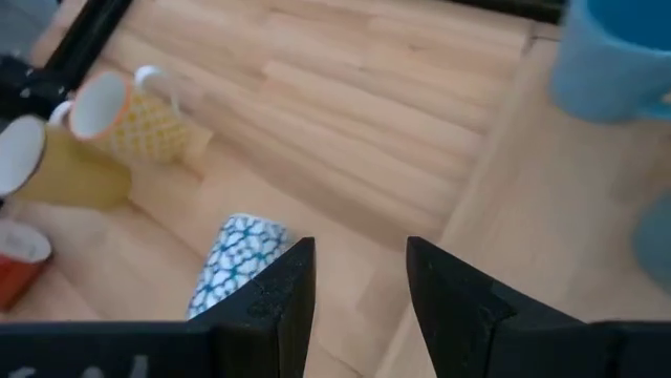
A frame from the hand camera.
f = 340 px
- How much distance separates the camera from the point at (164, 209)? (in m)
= 0.434
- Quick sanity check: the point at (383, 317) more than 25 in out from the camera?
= no
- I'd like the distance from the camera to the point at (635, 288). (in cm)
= 22.7
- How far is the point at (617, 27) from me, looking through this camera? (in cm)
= 24.9
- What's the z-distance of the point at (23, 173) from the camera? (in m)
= 0.358
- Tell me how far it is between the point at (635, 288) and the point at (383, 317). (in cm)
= 18.9
